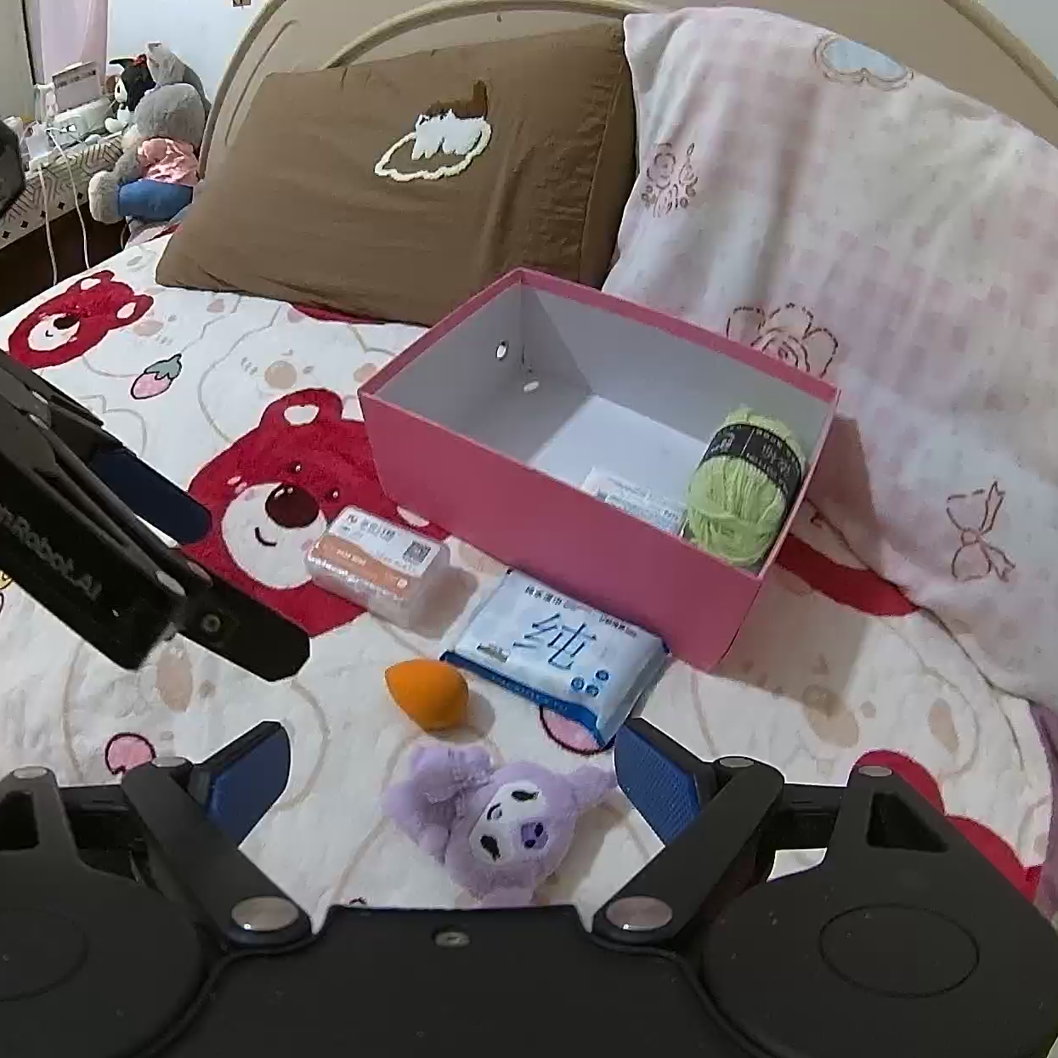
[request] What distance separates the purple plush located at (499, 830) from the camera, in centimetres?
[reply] 29.9 centimetres
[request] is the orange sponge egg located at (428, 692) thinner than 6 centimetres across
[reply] yes
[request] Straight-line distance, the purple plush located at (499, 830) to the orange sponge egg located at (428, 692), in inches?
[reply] 3.7 inches
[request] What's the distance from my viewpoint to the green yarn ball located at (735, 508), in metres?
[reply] 0.384 metres
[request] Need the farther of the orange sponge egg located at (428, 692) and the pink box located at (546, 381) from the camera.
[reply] the pink box
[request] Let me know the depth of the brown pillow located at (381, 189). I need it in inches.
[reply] 22.6 inches
